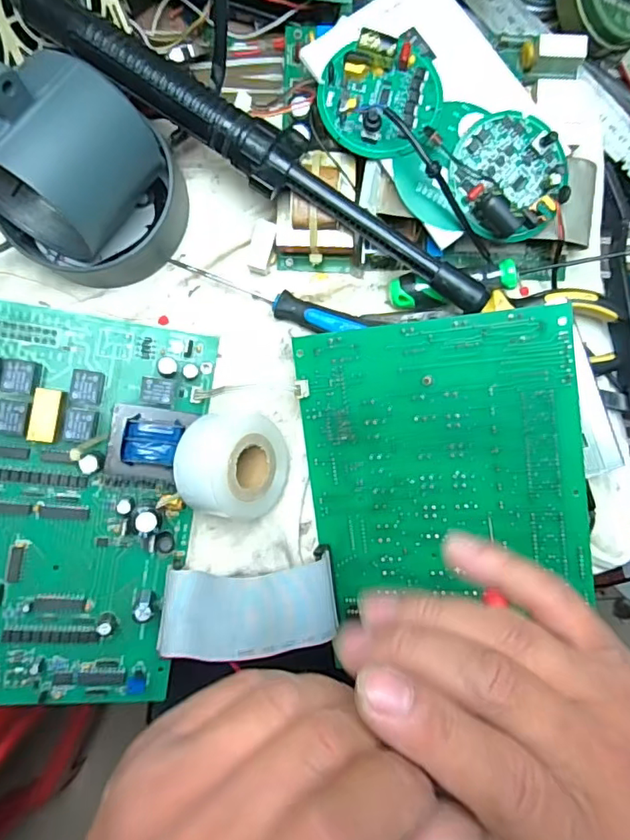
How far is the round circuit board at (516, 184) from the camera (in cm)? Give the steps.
Edges: (510, 111), (510, 241)
Physical size ≈ 7.5 cm
Size in pixels = 241 - 111 = 130 px
Focal length ≈ 530 px
Distance from the camera = focal length * physical size / size in pixels = 530 * 7.5 / 130 = 30.6 cm
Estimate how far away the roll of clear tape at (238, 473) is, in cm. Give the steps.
Edges: (172, 466), (289, 466)
Physical size ≈ 6.8 cm
Size in pixels = 289 - 172 = 117 px
Distance from the camera = focal length * physical size / size in pixels = 530 * 6.8 / 117 = 30.8 cm
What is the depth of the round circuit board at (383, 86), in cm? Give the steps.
Edges: (376, 31), (376, 159)
Physical size ≈ 7.3 cm
Size in pixels = 159 - 31 = 128 px
Distance from the camera = focal length * physical size / size in pixels = 530 * 7.3 / 128 = 30.2 cm
